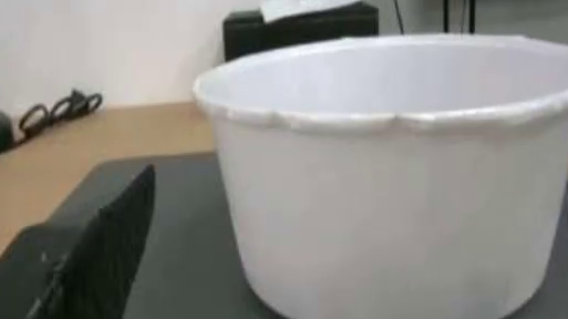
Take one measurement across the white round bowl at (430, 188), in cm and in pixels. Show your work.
Actual size: about 17.1 cm
Opposite edges: (228, 199), (564, 181)
Size in the image = sqrt((564 - 228)^2 + (199 - 181)^2) = 336 px
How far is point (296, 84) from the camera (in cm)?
40.3
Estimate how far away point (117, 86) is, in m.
0.78
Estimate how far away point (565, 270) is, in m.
0.33
